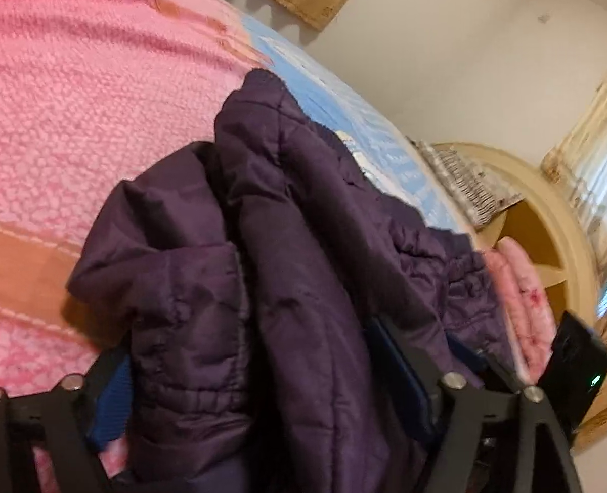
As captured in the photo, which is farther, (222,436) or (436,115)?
(436,115)

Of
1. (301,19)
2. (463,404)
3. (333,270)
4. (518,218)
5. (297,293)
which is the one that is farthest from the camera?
(301,19)

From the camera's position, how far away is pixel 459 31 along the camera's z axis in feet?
5.791

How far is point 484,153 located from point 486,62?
0.858 metres

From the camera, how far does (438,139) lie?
76.54 inches

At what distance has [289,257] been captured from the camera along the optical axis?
0.095 meters

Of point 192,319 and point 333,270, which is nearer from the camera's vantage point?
point 192,319

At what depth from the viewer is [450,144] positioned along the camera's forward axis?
5.551 ft

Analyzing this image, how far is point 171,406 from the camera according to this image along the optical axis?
0.240 ft

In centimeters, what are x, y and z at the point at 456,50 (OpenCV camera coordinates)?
(129.8, -153.2, 190.1)

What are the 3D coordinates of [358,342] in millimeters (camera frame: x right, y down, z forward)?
(19, 32, 99)

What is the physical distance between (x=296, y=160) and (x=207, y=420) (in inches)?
3.56

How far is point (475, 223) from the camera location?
1.261 m

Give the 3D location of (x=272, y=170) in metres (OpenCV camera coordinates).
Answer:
(-0.011, -0.027, 0.107)

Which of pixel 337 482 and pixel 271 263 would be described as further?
pixel 271 263

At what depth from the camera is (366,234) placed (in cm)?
10.7

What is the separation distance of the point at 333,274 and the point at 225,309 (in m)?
0.040

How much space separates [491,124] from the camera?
1.639 metres

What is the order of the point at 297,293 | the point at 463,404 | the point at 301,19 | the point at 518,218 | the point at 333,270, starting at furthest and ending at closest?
1. the point at 301,19
2. the point at 518,218
3. the point at 333,270
4. the point at 297,293
5. the point at 463,404

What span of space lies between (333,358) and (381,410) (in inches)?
1.19

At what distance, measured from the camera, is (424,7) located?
5.245 ft

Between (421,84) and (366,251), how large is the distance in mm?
2565

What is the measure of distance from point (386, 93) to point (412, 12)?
69.7cm
